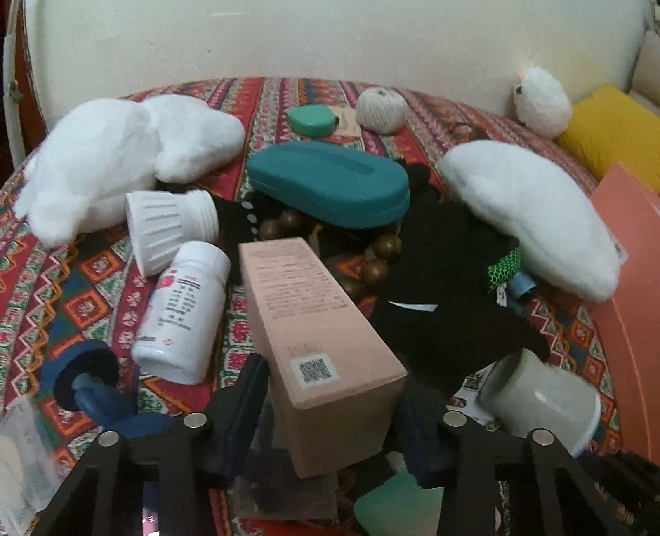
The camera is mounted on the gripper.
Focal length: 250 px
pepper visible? No.
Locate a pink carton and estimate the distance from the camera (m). (x=320, y=330), 0.101 metres
